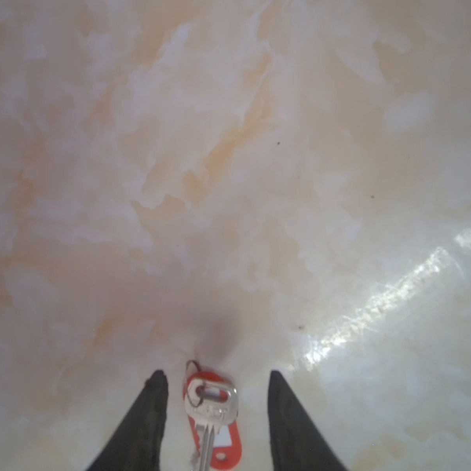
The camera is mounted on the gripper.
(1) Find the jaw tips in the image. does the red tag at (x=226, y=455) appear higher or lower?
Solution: lower
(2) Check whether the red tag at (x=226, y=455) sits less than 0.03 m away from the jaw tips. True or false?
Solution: false
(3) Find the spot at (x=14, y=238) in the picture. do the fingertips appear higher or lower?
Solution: lower
